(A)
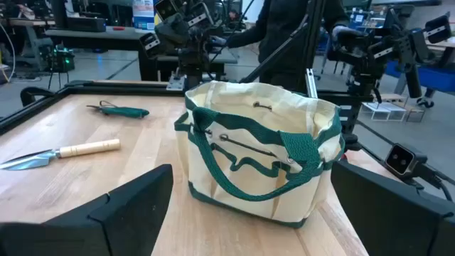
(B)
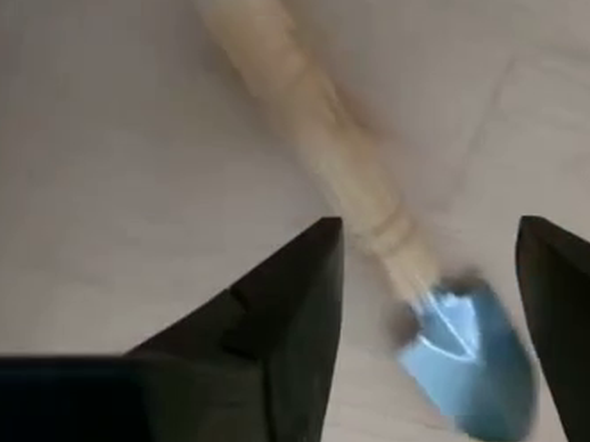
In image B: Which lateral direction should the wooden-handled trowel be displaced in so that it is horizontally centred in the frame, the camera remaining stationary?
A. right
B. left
B
